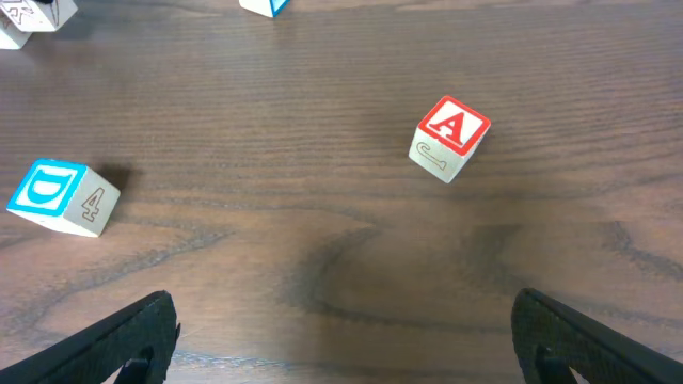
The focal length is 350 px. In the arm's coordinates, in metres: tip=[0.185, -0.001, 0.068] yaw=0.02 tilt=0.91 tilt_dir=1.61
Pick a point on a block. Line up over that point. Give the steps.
Block: at (65, 197)
Going straight down, the gripper lands at: (341, 340)
Gap right in the image ≈ -0.135 m
Gap up in the image ≈ 0.062 m
Image right, in the arm's axes = (cos(yaw), sin(yaw)) = (cos(0.02), sin(0.02)) = (1.000, 0.020)
Image up, in the arm's axes = (-sin(yaw), cos(yaw)) = (-0.020, 1.000)
Move = gap right * image right + gap up * image up = -0.135 * (1.000, 0.020) + 0.062 * (-0.020, 1.000) = (-0.136, 0.059) m
New position = tip + move = (0.185, -0.001) + (-0.136, 0.059) = (0.049, 0.058) m
Length of the move = sqrt((-0.136)^2 + 0.059^2) = 0.148 m
Lined up before the move (within 0.02 m)? 0.148 >= 0.02, so no
